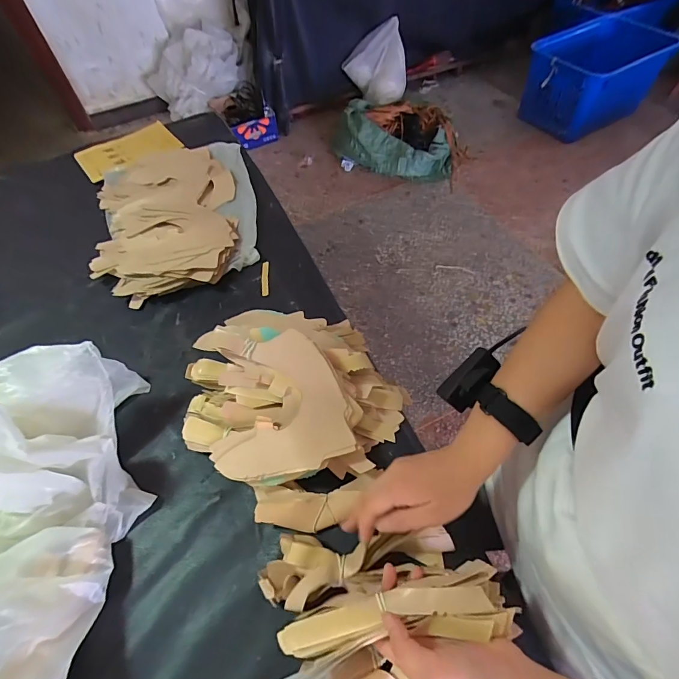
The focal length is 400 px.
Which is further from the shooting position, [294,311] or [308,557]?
[294,311]

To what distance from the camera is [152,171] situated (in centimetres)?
81.4

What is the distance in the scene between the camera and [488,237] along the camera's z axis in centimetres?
172.4

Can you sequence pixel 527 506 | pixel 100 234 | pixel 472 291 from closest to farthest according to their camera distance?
1. pixel 527 506
2. pixel 100 234
3. pixel 472 291

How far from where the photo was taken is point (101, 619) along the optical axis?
15.84 inches

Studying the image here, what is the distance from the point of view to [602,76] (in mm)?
1747

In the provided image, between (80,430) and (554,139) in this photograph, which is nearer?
(80,430)

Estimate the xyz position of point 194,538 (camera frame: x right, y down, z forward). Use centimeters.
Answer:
(-16.5, 22.7, 45.0)

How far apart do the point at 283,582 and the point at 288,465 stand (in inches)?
4.39

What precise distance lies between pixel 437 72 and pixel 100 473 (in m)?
2.697

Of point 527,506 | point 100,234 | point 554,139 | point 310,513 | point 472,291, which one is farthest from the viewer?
point 554,139

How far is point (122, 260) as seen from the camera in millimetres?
666

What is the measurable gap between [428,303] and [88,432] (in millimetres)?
1295

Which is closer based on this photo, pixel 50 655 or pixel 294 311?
pixel 50 655

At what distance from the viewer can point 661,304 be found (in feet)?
0.652

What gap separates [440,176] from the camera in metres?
1.981

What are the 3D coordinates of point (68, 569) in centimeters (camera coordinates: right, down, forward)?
(-27.2, 23.0, 39.6)

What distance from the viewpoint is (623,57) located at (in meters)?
1.756

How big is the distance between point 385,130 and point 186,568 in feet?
6.734

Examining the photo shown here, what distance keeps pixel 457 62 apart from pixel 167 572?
277.9cm

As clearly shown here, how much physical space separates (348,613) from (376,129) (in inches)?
79.04

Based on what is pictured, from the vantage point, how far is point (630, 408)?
0.692 feet

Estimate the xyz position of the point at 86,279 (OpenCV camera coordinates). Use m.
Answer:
(-0.436, -0.104, 0.682)
